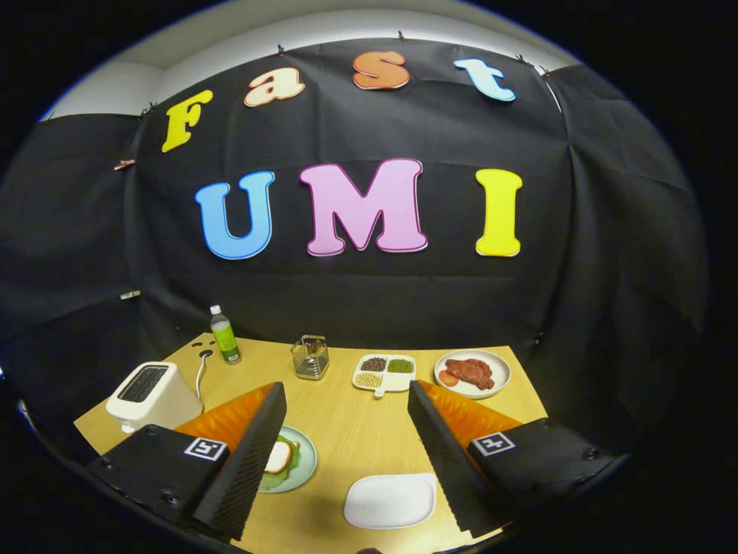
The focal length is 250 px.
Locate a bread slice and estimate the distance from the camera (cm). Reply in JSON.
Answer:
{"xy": [278, 457], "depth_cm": 30.2}

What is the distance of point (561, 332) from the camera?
68.9cm

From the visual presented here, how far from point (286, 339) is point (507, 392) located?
73.6 centimetres

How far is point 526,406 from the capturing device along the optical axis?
16.18 inches

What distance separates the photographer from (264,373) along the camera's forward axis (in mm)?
615

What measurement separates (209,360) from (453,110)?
119.7 cm

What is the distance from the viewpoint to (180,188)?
742 mm

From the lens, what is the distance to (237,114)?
646mm

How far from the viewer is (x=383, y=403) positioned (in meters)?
0.504

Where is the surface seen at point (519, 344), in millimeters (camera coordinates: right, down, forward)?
(555, 271, 773)

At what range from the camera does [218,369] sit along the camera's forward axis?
23.79 inches

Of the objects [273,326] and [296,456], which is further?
[273,326]

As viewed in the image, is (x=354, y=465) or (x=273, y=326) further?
(x=273, y=326)

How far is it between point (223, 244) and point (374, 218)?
1.759ft

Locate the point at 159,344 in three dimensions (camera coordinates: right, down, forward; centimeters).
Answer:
(-102.8, 37.3, 88.2)

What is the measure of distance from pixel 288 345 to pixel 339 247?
409 millimetres

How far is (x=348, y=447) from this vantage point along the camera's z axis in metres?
0.371

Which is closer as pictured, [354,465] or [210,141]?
[354,465]
